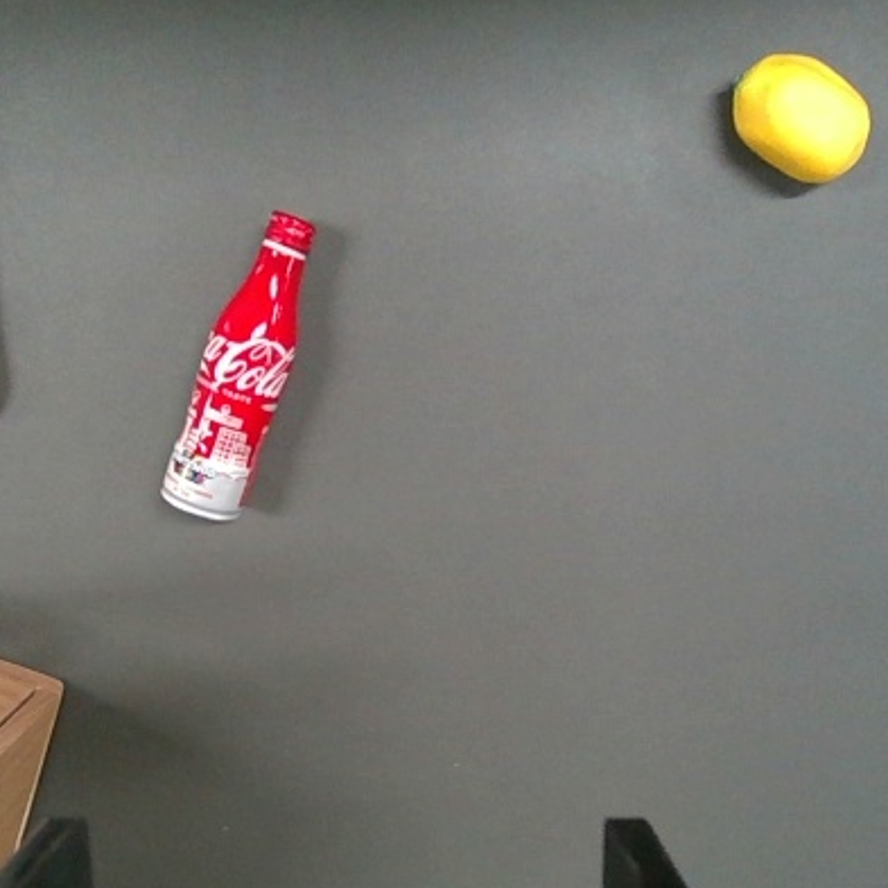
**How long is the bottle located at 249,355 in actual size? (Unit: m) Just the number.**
0.185

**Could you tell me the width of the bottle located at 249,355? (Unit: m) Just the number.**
0.050

